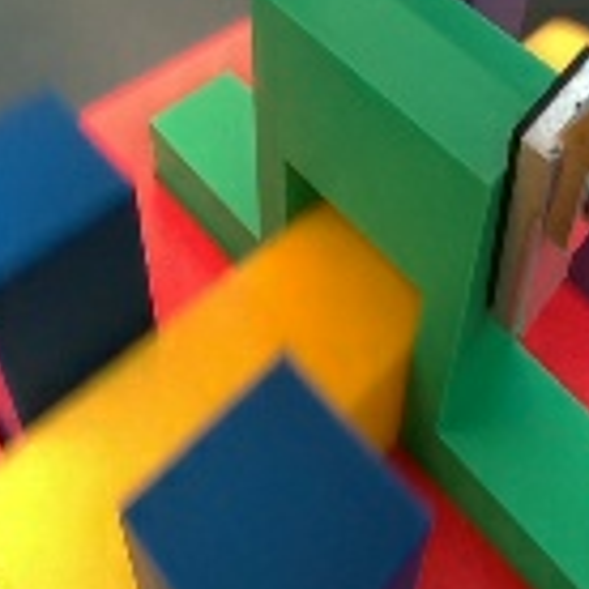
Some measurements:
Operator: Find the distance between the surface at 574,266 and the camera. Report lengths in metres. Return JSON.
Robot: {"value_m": 0.181}
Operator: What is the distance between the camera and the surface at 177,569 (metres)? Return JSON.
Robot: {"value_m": 0.083}
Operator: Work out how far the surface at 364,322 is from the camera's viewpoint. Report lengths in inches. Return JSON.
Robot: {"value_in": 5.5}
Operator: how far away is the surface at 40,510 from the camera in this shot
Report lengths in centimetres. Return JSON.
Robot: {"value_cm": 11.8}
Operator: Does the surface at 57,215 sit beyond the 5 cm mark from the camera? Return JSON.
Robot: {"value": true}
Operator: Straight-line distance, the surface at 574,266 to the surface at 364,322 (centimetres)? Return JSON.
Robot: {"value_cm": 7.6}
